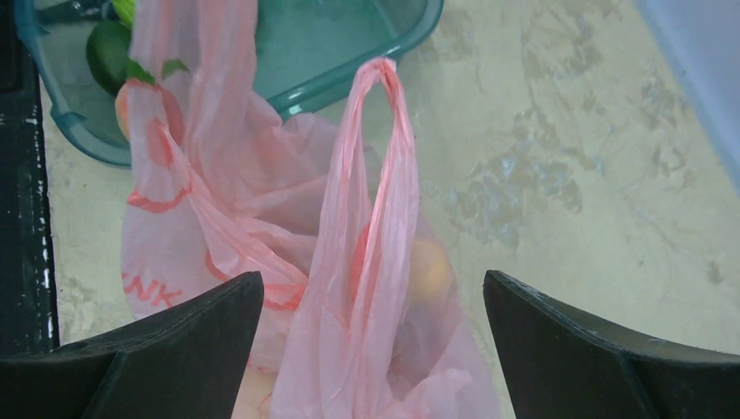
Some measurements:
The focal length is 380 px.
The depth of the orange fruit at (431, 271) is 14.7 inches.
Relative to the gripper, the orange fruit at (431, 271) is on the right.
